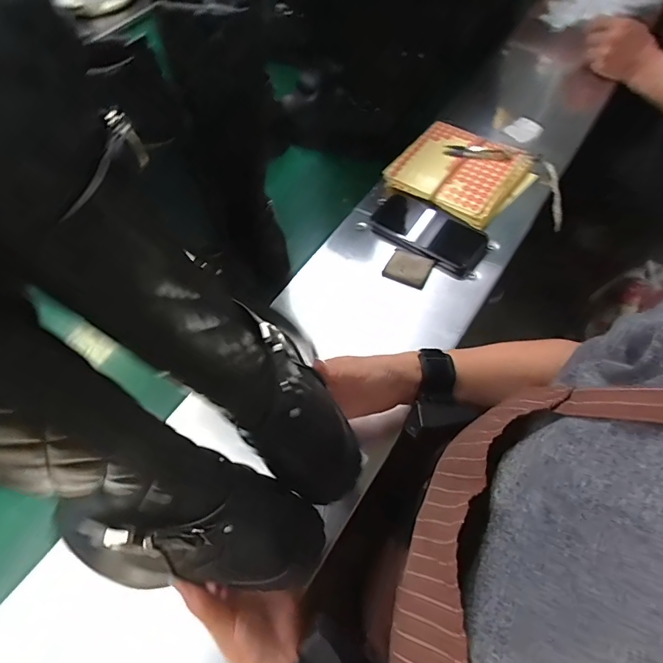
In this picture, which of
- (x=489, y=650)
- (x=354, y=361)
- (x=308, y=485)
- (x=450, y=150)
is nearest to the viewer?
(x=489, y=650)

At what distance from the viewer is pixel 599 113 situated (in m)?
0.924

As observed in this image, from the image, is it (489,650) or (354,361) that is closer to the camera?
(489,650)

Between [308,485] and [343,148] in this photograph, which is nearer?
[308,485]

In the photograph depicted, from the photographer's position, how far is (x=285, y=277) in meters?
0.615

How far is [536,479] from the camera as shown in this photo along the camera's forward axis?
0.266 meters

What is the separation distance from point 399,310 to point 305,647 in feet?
2.622

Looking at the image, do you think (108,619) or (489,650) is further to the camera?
(108,619)

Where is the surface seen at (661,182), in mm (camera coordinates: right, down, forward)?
(875, -395, 1144)

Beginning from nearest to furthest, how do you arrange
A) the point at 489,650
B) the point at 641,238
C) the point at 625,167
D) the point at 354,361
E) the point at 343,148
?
the point at 489,650, the point at 354,361, the point at 343,148, the point at 625,167, the point at 641,238

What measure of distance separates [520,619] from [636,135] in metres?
1.166

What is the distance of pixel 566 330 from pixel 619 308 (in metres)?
0.155

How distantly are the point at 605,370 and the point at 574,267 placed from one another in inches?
49.42

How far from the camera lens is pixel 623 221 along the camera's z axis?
1.234 m

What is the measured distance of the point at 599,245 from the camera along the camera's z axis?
4.275 feet

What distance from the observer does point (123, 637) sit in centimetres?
44.2

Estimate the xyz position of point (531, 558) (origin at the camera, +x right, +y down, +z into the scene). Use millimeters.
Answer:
(111, 126, 239)

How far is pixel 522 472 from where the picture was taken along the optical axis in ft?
0.912

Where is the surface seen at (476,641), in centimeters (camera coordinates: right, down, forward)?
(7.9, 16.8, 23.3)

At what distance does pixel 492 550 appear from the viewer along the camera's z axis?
26.7cm

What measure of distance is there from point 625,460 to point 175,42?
18.83 inches

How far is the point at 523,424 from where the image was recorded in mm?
293

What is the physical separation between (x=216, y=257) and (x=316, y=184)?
429mm
